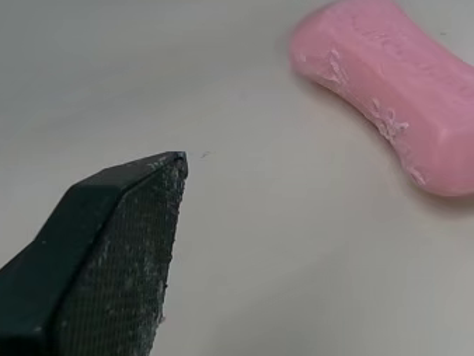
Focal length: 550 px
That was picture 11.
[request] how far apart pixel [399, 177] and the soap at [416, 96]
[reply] Approx. 2.9 cm.
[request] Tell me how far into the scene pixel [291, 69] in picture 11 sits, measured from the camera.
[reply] Approx. 20.2 cm.
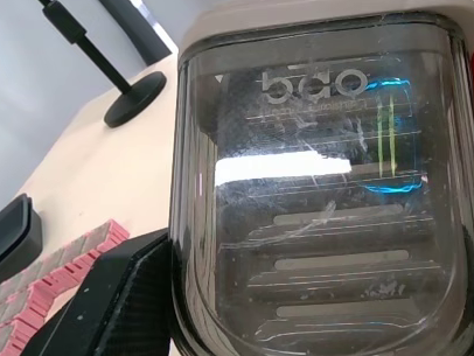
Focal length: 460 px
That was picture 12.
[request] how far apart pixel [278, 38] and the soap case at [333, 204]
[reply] Approx. 3.9 cm.
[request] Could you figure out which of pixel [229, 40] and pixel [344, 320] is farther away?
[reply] Pixel [229, 40].
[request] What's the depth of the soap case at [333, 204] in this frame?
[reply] Approx. 9.0 cm.
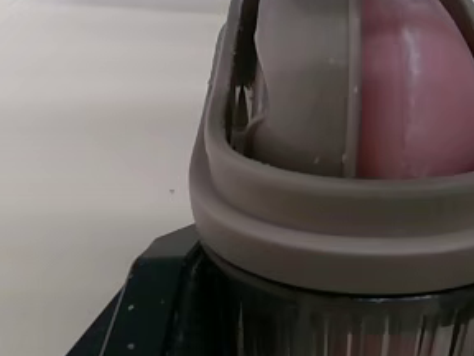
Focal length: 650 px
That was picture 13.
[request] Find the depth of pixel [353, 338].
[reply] Approx. 6.9 cm.
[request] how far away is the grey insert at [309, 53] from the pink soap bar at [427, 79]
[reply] Approx. 1.3 cm.
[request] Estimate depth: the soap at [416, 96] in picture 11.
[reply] Approx. 15.6 cm.
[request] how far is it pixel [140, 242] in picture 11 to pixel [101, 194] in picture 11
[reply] Approx. 1.0 cm.
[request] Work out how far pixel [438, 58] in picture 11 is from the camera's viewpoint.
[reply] Approx. 16.5 cm.
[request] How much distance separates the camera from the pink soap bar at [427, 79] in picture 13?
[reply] Approx. 7.1 cm.
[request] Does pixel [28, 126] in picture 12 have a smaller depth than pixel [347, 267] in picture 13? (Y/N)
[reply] N.
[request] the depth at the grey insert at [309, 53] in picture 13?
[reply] Approx. 7.2 cm.
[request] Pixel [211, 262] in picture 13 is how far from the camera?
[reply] Approx. 7.7 cm.
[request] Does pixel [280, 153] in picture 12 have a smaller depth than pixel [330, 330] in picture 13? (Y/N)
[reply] N.
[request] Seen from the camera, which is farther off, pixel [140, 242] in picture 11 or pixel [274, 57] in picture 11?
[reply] Pixel [274, 57] in picture 11.
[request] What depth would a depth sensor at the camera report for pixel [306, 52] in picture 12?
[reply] Approx. 9.9 cm.
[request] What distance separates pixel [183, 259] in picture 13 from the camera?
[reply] Approx. 7.7 cm.
